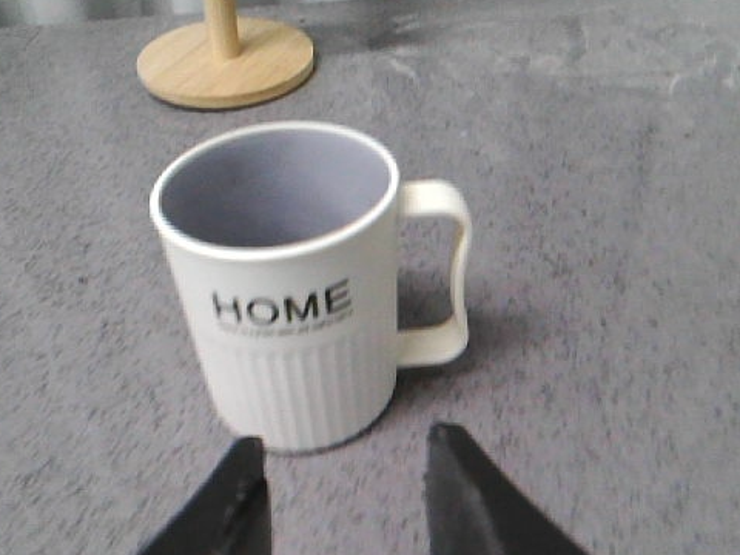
is the cup thinner than 200 mm across
Answer yes or no. Answer: Yes
Depth to the cup, please. A rough figure will do. Reply in plain English. Answer: The range from the camera to the cup is 217 mm.
